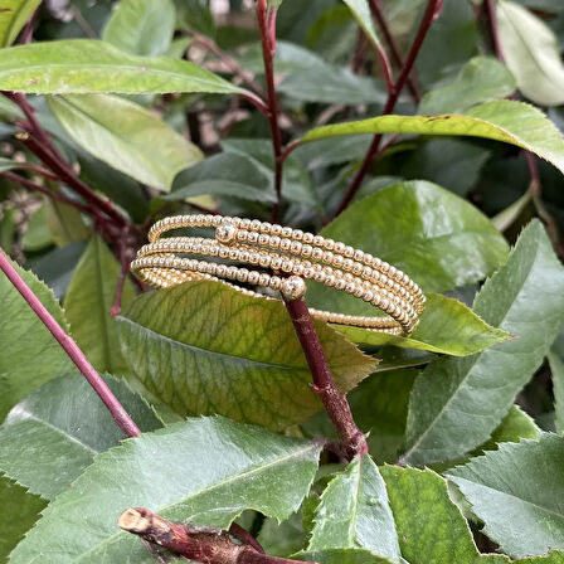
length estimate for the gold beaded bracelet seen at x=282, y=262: 0.062 metres
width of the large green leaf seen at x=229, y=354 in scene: 0.027 metres
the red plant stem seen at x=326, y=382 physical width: 0.005 metres
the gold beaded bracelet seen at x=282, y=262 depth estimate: 0.223 metres
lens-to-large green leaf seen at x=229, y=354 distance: 0.239 metres
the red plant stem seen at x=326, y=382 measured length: 0.035 metres
